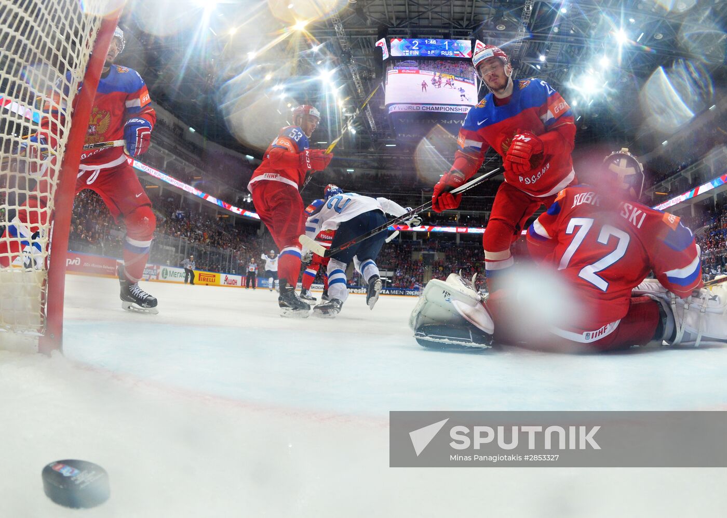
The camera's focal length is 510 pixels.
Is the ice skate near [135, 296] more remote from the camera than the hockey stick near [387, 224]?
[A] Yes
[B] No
B

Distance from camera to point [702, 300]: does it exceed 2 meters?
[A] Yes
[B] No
B

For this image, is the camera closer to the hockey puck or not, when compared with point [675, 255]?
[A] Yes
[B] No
A

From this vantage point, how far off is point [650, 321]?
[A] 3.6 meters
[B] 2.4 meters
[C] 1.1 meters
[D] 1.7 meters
D

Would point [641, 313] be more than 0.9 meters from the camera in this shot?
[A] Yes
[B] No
A

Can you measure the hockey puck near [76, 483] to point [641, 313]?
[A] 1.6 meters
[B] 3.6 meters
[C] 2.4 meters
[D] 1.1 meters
A

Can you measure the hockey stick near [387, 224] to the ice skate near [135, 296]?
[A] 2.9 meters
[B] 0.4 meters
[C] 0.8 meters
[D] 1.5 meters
D

